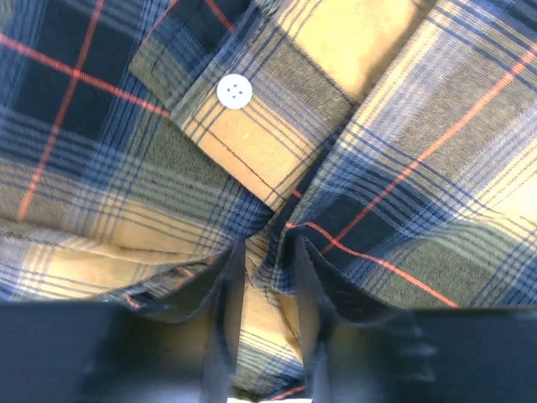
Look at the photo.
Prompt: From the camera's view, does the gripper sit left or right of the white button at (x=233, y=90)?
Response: Right

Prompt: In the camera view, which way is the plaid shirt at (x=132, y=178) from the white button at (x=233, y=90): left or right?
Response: Left

